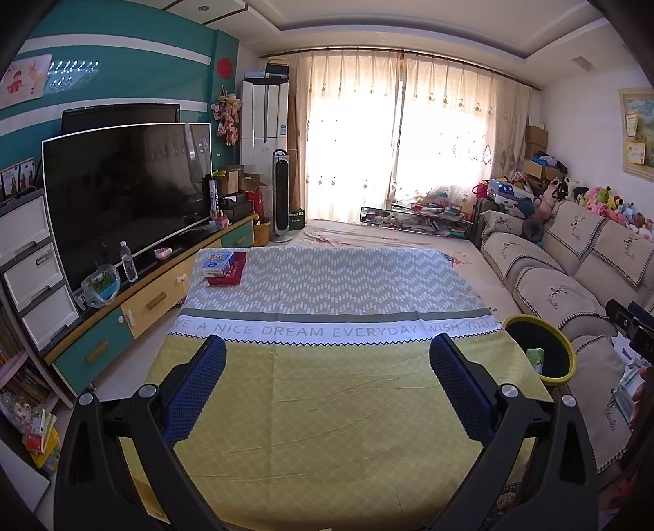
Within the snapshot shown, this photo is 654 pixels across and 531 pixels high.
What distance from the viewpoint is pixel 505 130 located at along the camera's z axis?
81.03 inches

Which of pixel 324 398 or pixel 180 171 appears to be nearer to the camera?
pixel 324 398

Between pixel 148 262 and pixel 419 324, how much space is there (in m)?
1.537

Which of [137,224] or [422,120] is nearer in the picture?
[137,224]

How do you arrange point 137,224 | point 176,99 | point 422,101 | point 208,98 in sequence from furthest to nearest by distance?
point 422,101, point 208,98, point 176,99, point 137,224

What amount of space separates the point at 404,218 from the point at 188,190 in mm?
2161

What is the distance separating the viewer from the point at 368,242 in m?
2.219

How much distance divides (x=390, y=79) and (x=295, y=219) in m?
2.027

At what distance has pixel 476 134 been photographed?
2.225 m

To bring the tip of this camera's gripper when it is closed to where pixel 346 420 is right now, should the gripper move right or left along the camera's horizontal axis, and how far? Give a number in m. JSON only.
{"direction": "right", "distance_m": 0.025}

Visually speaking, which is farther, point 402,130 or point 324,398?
point 402,130

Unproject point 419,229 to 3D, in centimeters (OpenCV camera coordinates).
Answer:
(102.6, -42.8, 255.5)

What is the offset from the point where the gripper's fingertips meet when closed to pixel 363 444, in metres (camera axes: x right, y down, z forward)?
(0.043, 0.154, 0.091)

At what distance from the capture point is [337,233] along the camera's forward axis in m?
2.437

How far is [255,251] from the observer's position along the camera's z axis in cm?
59.0

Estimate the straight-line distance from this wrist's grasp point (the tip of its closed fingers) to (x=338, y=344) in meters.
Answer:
0.245

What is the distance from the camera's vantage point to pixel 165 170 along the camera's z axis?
1435 mm

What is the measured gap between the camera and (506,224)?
1842 millimetres

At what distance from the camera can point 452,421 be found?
0.236m

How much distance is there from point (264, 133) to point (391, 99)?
1482mm

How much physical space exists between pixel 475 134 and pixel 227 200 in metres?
2.775

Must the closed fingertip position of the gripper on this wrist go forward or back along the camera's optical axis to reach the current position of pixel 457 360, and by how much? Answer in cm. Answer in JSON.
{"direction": "back", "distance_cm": 4.9}

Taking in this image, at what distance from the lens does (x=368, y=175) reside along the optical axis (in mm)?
2787

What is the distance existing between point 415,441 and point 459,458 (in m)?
0.059

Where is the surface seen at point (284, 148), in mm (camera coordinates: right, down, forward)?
(-434, -1312, 2494)

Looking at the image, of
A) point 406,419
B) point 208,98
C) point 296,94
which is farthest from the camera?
point 296,94

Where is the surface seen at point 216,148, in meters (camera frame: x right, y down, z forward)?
(-1.070, -1.210, 2.136)
